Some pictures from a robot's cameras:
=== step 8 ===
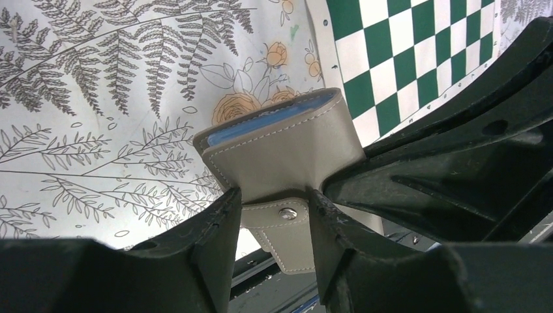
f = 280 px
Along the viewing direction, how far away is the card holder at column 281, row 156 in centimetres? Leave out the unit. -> 13.6
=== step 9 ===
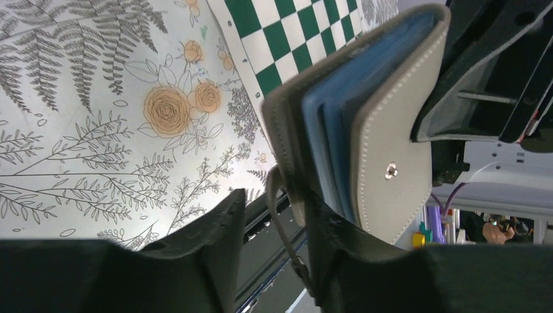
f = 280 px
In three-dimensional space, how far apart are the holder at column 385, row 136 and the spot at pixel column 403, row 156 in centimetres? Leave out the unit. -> 2.9
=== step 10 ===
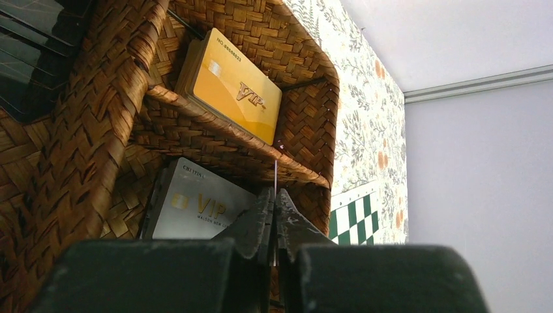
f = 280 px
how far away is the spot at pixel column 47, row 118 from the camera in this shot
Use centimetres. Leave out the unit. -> 13.3
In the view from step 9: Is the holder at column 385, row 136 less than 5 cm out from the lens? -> No
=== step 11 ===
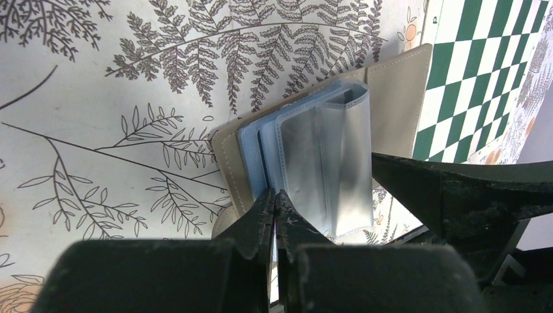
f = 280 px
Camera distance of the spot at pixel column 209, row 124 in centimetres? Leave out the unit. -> 12.4
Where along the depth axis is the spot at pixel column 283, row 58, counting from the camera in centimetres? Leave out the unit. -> 13.6
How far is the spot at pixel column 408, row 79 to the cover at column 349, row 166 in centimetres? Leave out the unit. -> 8.2
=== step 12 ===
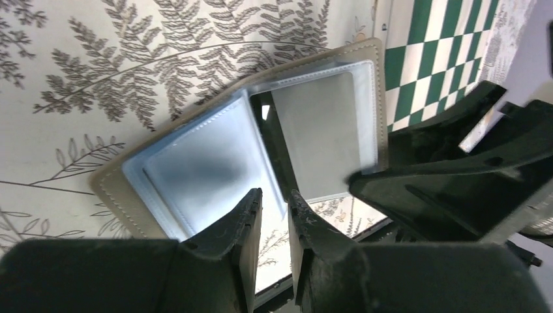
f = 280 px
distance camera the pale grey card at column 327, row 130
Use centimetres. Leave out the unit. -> 16.2
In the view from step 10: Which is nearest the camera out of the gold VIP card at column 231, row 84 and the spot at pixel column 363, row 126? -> gold VIP card at column 231, row 84
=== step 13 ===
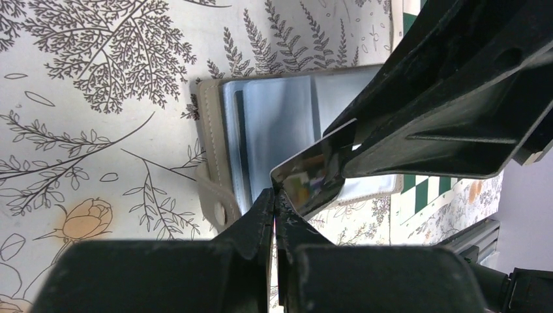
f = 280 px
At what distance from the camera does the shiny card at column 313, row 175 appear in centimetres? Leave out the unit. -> 16.2
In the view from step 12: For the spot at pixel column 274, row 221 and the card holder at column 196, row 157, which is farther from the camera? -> spot at pixel column 274, row 221
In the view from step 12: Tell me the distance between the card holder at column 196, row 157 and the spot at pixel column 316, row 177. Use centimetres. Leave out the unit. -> 7.9
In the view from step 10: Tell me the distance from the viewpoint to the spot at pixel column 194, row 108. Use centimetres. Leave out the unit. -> 10.8
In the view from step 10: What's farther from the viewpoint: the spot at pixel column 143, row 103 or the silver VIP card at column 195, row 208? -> silver VIP card at column 195, row 208
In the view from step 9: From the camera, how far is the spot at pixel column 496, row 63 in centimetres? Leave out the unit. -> 15.6
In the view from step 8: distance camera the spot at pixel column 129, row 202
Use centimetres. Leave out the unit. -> 17.4
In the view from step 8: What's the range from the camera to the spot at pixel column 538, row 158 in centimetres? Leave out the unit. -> 11.1
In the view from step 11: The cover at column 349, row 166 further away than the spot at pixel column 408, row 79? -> No
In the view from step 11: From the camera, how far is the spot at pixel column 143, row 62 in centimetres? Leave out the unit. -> 10.0
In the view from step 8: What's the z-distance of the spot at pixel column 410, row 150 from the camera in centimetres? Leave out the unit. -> 12.9
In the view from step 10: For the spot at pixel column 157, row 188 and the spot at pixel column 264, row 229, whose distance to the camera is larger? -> spot at pixel column 157, row 188
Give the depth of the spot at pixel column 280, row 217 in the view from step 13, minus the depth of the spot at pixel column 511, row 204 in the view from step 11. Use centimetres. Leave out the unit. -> -3.6
